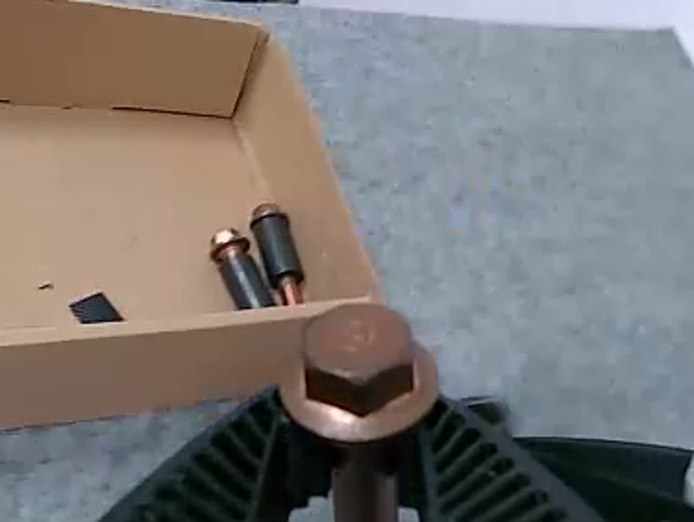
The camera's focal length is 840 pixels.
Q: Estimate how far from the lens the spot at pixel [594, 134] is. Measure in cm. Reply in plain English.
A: I'd say 59.1 cm.
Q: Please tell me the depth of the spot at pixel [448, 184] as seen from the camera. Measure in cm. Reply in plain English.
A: The camera is 51.6 cm from the spot at pixel [448, 184].
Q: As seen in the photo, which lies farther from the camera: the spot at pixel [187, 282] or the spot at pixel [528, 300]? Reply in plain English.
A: The spot at pixel [528, 300] sits farther back.
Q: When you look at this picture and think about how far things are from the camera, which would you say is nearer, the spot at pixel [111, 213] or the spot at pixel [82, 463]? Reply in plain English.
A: The closer one is the spot at pixel [82, 463].
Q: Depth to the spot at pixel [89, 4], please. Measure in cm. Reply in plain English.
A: The spot at pixel [89, 4] sits about 37.7 cm away.
